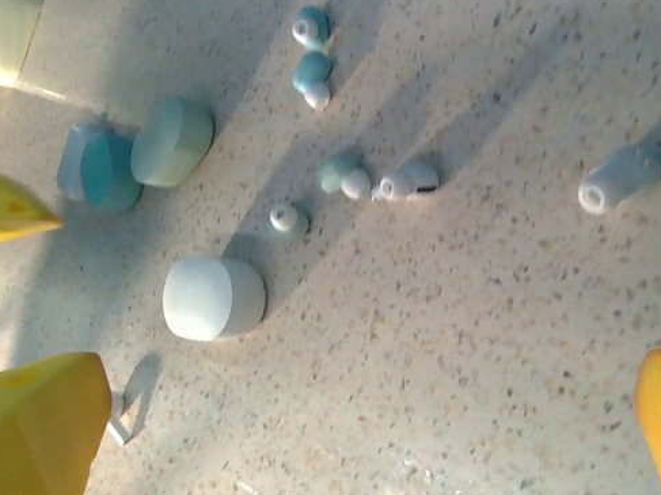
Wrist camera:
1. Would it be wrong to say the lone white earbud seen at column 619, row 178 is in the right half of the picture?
no
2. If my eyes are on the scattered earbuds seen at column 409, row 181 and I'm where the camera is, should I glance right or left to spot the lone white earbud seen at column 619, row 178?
right
